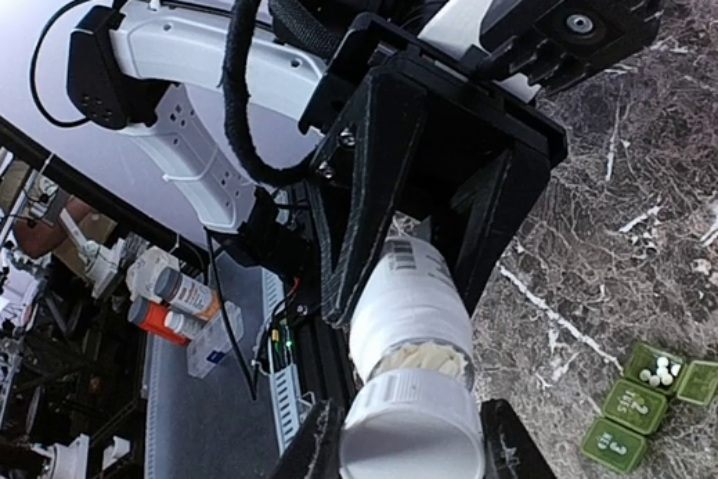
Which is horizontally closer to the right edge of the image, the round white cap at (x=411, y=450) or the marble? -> the marble
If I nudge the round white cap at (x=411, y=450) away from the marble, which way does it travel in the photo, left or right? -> left
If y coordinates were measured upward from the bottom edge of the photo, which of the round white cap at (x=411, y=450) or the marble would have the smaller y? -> the round white cap
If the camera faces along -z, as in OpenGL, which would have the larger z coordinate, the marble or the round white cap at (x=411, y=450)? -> the round white cap
